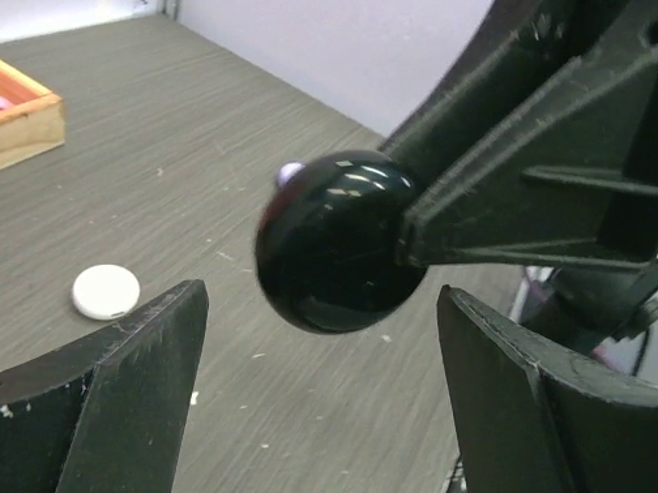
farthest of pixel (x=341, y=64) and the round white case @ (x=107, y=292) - Pixel (x=341, y=64).
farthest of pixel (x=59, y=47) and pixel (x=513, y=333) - Pixel (x=59, y=47).
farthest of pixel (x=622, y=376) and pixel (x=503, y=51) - Pixel (x=503, y=51).
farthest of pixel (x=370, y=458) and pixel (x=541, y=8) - Pixel (x=370, y=458).
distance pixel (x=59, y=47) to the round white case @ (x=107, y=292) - 45.1 cm.
